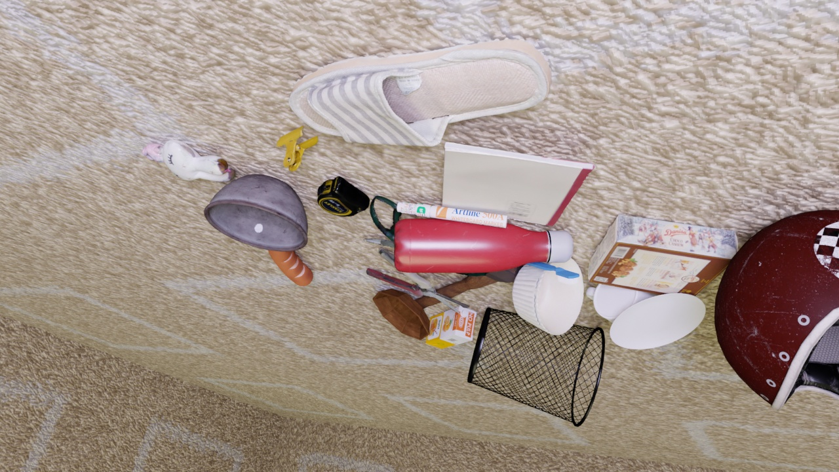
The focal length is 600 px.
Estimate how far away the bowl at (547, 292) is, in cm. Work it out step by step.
Opposite edges: (554, 263), (554, 335)
Physical span across the view ≈ 10.7 cm
Apparent span = 335 − 263 = 72 px
Distance = focal length × physical span ÷ apparent span = 600 × 10.7 ÷ 72 = 89.2 cm
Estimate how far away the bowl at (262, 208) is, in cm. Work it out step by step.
Opposite edges: (204, 213), (305, 213)
Physical span across the view ≈ 14.4 cm
Apparent span = 305 − 204 = 101 px
Distance = focal length × physical span ÷ apparent span = 600 × 14.4 ÷ 101 = 85.5 cm
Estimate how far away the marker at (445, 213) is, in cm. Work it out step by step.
Opposite edges: (396, 206), (507, 222)
Physical span across the view ≈ 14.7 cm
Apparent span = √((507 − 396)² + (222 − 206)²) = 112 px
Distance = focal length × physical span ÷ apparent span = 600 × 14.7 ÷ 112 = 78.8 cm
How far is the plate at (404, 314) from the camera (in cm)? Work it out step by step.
Opposite edges: (378, 292), (427, 334)
Physical span across the view ≈ 12.6 cm
Apparent span = √((427 − 378)² + (334 − 292)²) = 65 px
Distance = focal length × physical span ÷ apparent span = 600 × 12.6 ÷ 65 = 116.3 cm
